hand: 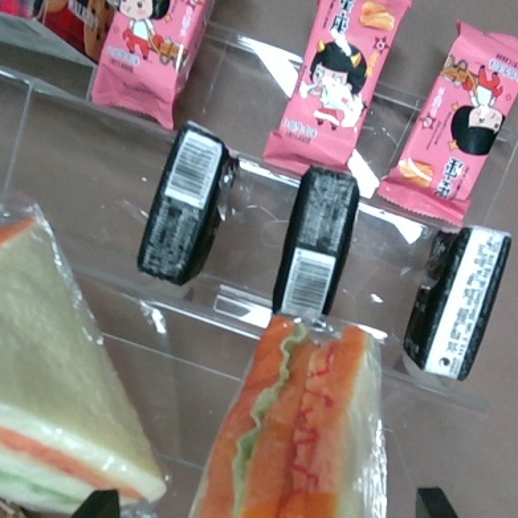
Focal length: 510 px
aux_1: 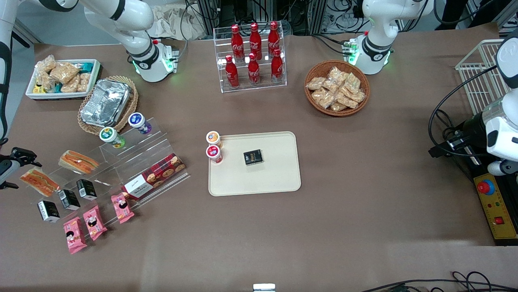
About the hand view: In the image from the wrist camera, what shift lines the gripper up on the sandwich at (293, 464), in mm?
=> Right 6 mm, up 7 mm.
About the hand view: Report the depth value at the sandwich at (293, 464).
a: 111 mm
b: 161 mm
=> b
